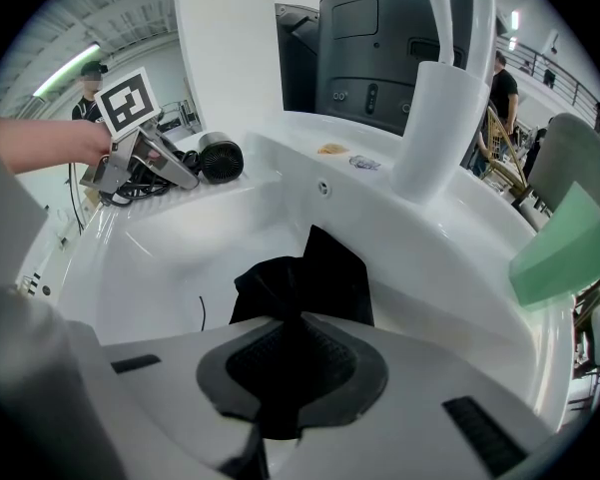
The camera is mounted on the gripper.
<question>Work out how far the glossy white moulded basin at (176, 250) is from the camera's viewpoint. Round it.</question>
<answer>20 centimeters</answer>
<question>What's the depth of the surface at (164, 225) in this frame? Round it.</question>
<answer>18 centimeters</answer>
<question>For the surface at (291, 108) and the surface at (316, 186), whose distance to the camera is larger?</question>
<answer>The surface at (291, 108)</answer>
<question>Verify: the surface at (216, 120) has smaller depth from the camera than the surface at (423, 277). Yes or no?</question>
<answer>No</answer>
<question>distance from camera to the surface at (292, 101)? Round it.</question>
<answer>49 centimeters</answer>
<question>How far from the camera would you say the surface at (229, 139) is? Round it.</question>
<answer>20 centimeters</answer>
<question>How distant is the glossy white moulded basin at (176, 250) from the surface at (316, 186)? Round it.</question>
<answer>24 centimeters</answer>
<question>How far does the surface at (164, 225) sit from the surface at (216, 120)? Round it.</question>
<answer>31 centimeters</answer>
